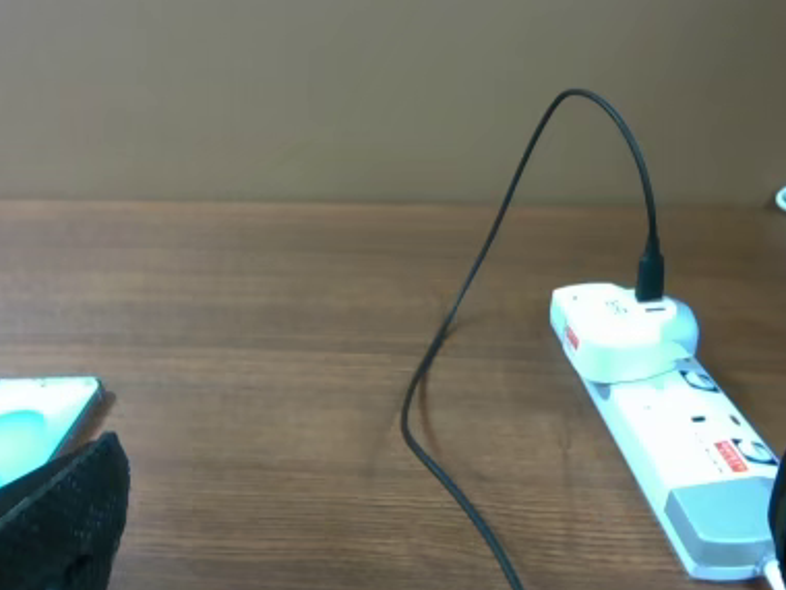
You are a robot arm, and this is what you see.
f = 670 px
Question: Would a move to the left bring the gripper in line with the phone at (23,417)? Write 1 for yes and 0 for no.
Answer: 1

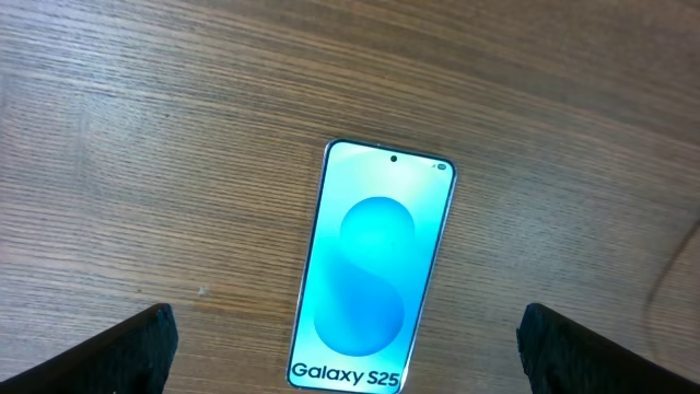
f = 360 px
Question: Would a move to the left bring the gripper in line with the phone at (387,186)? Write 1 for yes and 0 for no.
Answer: 0

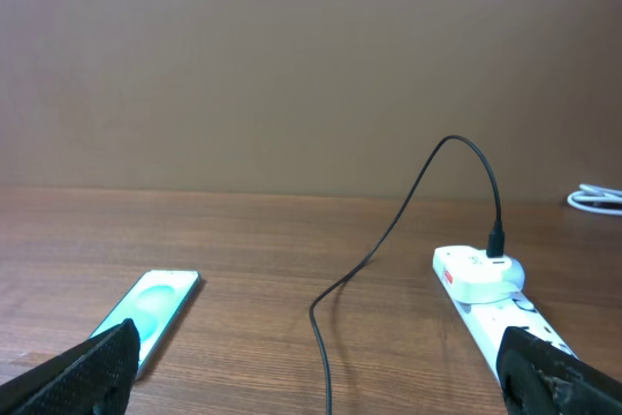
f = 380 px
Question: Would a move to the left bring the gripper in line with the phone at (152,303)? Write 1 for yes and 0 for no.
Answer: 1

